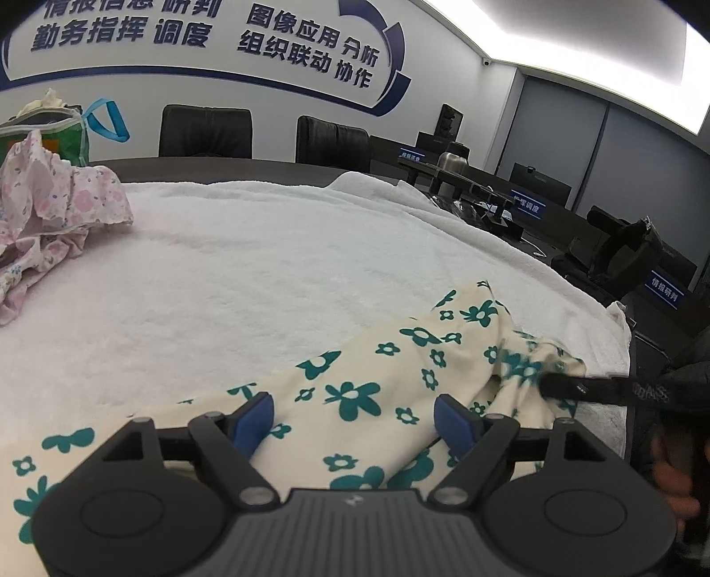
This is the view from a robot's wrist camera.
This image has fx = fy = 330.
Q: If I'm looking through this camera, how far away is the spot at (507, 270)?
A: 54.5 cm
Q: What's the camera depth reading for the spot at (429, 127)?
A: 337.6 cm
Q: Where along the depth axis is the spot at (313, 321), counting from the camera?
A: 24.4 cm
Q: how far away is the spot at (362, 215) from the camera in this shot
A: 56.2 cm
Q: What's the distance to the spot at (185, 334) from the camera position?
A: 19.2 cm
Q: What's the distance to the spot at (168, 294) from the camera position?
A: 22.2 cm
